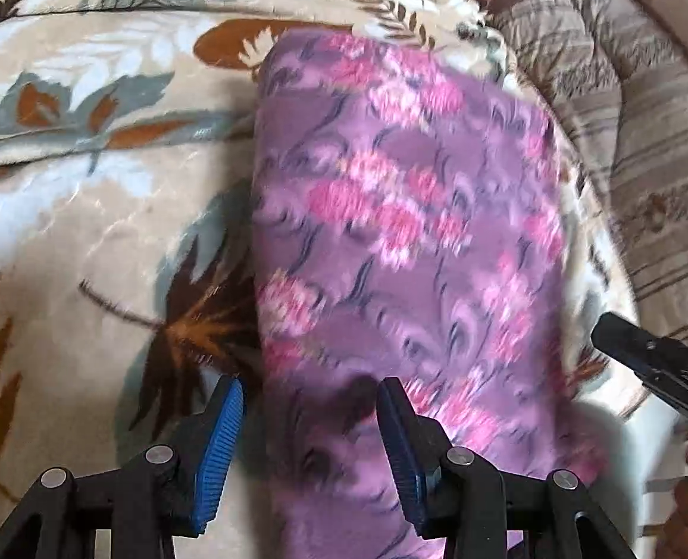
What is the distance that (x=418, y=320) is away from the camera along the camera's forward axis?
0.471ft

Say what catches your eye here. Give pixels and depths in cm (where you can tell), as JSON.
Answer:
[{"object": "striped quilt", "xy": [671, 148]}, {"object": "purple flowery cloth", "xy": [408, 243], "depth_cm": 14.9}, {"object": "fuzzy beige blanket", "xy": [34, 208], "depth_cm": 12.7}]

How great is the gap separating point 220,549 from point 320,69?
231mm

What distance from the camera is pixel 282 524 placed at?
0.372ft

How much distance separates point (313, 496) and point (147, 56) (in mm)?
264

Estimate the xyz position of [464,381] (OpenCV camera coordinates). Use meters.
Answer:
(0.055, 0.045, 0.155)

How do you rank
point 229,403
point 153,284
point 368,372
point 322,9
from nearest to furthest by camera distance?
point 229,403, point 368,372, point 153,284, point 322,9

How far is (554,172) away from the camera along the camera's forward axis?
8.75 inches

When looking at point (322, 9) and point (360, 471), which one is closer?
point (360, 471)

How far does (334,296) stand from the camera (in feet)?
0.429

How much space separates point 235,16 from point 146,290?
23.4cm

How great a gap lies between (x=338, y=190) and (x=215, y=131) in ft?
0.323

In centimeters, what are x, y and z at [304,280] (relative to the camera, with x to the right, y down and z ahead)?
(-1.4, 0.0, 13.0)

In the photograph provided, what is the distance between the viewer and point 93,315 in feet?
0.432

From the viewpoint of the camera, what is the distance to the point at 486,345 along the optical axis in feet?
0.545

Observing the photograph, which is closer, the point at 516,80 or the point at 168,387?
the point at 168,387

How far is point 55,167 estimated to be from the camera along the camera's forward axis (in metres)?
0.137

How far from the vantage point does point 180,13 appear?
0.679ft
